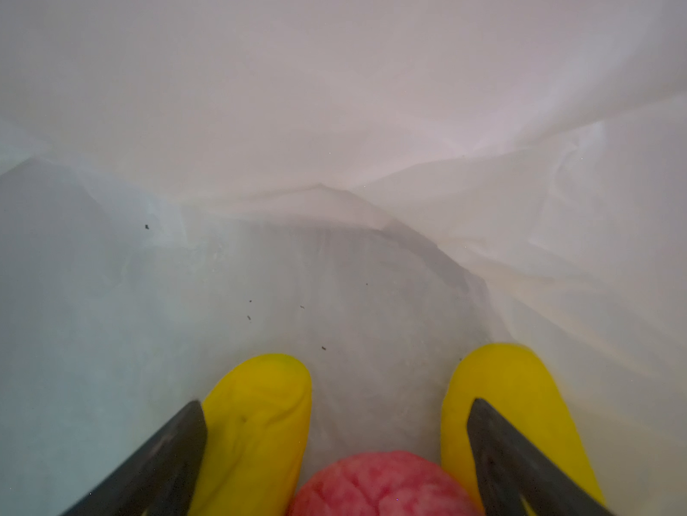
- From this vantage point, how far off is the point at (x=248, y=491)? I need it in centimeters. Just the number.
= 9.6
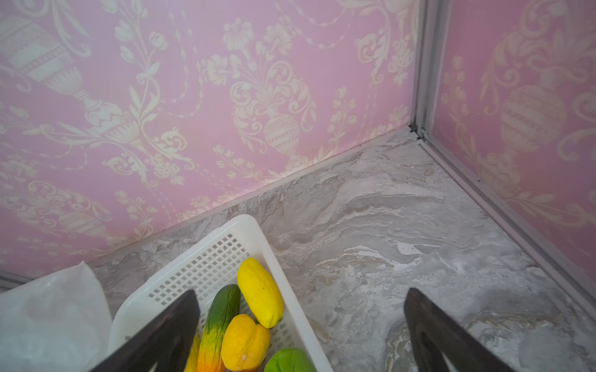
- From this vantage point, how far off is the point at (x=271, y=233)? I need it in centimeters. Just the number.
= 45.8
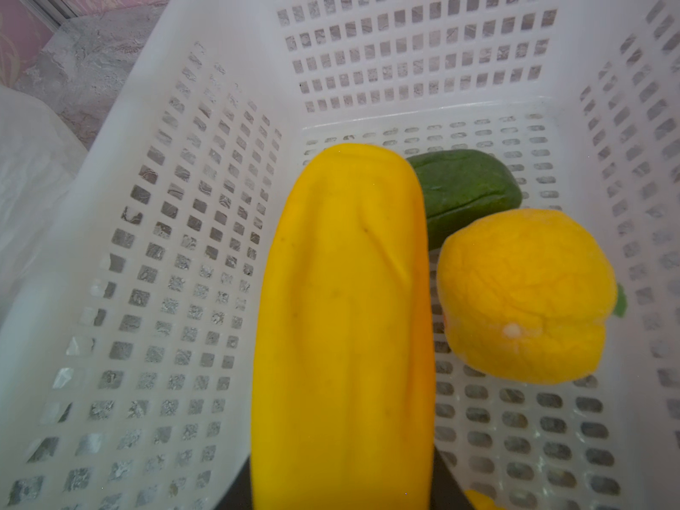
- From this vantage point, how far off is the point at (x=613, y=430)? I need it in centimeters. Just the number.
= 13.0
